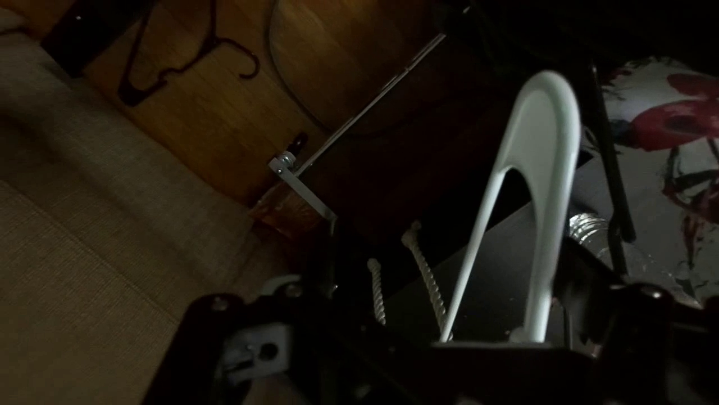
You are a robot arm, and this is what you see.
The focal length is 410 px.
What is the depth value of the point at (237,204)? about 92.9 centimeters
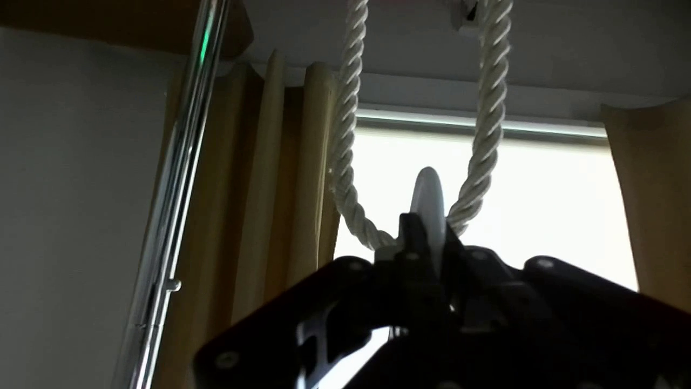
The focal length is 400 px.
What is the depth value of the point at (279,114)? about 111.3 centimeters
